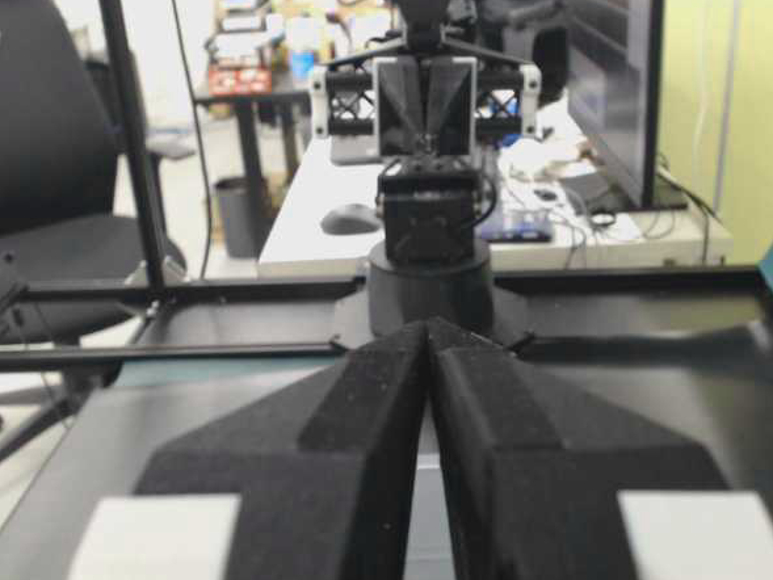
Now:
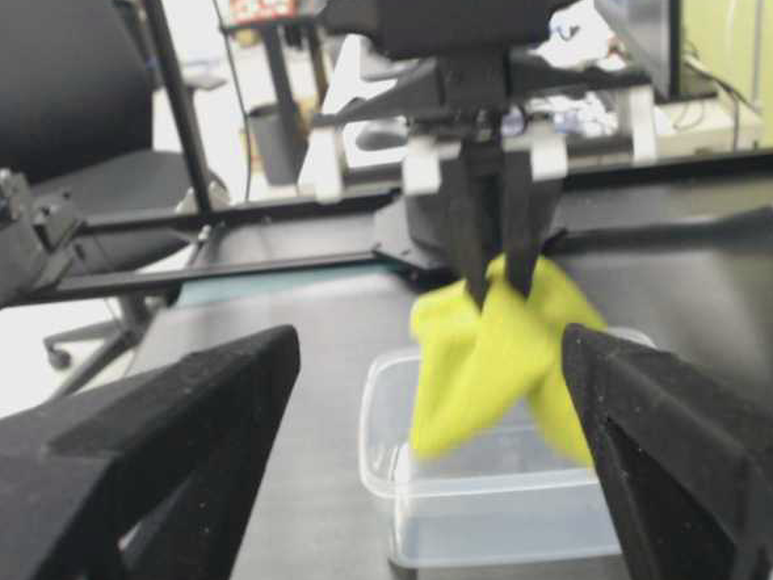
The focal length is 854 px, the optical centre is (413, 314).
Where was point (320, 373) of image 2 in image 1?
hidden
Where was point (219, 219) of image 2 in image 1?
[171, 295]
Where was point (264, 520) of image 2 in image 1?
out of view
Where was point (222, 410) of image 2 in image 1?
on the gripper
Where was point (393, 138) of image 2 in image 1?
[361, 224]
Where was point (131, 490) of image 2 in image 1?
on the gripper
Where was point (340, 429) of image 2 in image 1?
hidden
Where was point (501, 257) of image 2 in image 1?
moved
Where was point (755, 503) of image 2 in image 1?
on the gripper
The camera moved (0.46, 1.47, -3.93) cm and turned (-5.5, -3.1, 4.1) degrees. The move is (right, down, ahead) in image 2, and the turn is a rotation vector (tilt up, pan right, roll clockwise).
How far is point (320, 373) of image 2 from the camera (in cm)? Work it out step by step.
Same point in image 1: hidden, so can't triangulate
Estimated depth ≈ 62.7 cm
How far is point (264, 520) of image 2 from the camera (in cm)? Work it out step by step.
Same point in image 1: out of view, so can't triangulate
Estimated depth ≈ 51.3 cm
